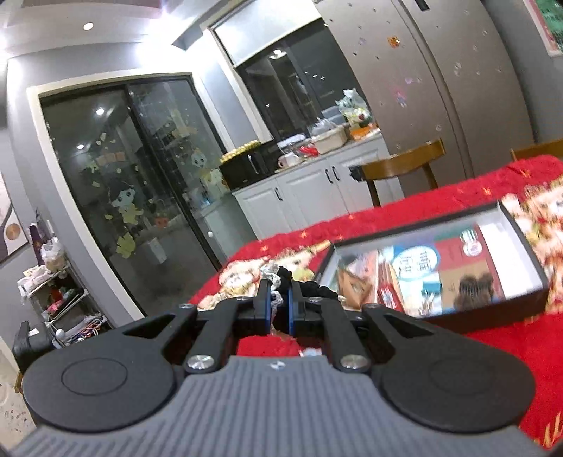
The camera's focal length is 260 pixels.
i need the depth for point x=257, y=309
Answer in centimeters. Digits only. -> 9.6
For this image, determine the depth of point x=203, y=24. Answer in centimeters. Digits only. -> 200.8
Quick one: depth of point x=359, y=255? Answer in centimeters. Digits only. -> 46.4
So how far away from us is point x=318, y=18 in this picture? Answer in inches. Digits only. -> 68.1
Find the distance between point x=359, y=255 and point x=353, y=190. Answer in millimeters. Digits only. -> 1492
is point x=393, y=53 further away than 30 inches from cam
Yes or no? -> Yes
